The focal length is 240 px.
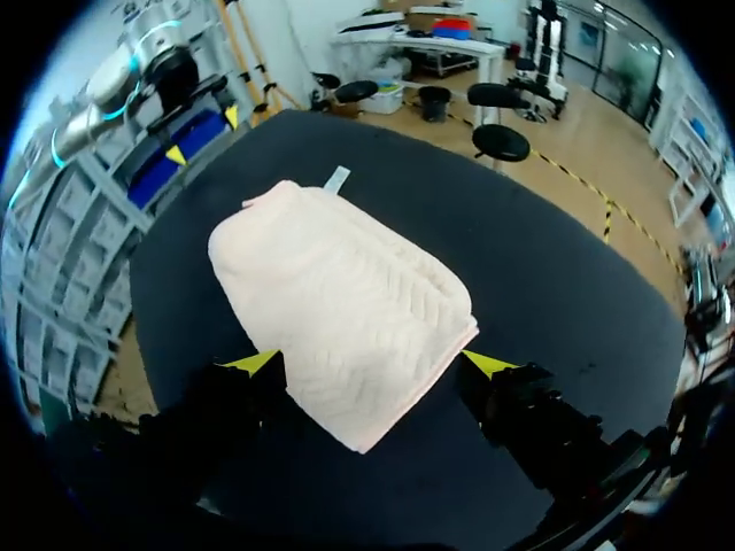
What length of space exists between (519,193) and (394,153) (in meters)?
0.234

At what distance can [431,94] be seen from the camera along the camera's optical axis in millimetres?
1488

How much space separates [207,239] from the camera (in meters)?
0.396

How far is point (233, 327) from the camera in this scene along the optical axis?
0.296 metres

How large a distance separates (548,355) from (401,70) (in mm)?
2674

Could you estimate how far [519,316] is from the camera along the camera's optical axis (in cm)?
23.7

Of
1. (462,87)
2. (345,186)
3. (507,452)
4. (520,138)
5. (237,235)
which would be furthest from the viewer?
(462,87)

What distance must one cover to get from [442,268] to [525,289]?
10.9cm

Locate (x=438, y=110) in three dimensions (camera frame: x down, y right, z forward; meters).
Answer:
(-1.230, 0.488, 1.478)

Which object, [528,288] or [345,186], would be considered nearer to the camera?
[528,288]

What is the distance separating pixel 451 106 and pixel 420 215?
215.8 centimetres

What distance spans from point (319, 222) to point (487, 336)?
0.249m

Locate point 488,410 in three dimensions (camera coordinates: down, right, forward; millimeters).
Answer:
(48, 40, 68)

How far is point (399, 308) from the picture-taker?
0.242 m

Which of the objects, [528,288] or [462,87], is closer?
[528,288]

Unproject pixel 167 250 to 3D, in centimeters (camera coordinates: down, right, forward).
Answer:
(-5.5, -49.6, 42.3)

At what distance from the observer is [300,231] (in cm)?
30.3

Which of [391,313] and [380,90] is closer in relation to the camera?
[391,313]

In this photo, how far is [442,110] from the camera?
1.481 m

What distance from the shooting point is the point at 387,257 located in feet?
0.906

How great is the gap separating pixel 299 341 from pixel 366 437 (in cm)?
11.8

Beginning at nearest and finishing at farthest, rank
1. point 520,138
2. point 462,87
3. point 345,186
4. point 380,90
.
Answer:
point 345,186, point 520,138, point 380,90, point 462,87

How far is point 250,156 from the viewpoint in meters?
0.513
